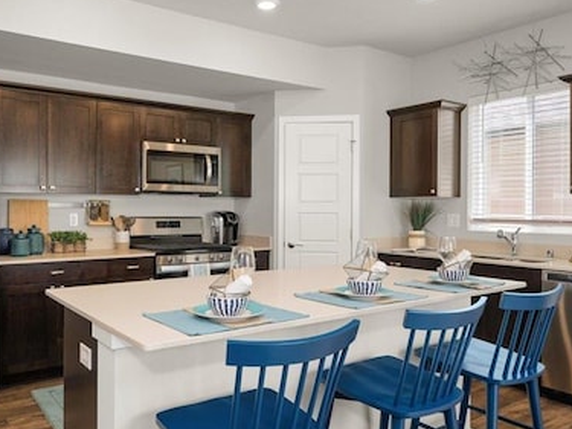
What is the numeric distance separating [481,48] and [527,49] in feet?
1.33

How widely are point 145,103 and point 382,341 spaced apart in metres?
3.08

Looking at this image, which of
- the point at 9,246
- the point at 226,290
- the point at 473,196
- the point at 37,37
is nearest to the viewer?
the point at 226,290

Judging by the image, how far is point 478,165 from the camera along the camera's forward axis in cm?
478

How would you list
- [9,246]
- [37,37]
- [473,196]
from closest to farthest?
[37,37] → [9,246] → [473,196]

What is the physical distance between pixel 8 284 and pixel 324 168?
9.26 feet

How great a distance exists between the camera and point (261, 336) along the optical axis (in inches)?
78.9

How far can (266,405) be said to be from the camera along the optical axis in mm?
1818

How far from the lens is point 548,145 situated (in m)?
4.31

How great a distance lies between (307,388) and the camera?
221 centimetres

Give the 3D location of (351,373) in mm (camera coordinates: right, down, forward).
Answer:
(266, 652, 2172)

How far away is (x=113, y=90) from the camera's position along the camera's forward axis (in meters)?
4.66

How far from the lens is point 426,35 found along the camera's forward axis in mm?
4611

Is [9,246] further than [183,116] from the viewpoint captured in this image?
No

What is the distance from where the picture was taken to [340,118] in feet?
15.9

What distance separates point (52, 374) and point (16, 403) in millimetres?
562

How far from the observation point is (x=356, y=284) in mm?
2233

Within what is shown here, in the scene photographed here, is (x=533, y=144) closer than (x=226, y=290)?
No

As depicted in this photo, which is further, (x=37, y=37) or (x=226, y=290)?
(x=37, y=37)

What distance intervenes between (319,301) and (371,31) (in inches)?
119

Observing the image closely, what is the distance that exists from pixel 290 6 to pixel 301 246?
2.10 m

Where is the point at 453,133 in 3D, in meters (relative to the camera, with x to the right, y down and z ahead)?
(1.49, -0.72, 4.82)

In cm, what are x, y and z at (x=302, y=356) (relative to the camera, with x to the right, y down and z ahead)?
(4, 39, 144)
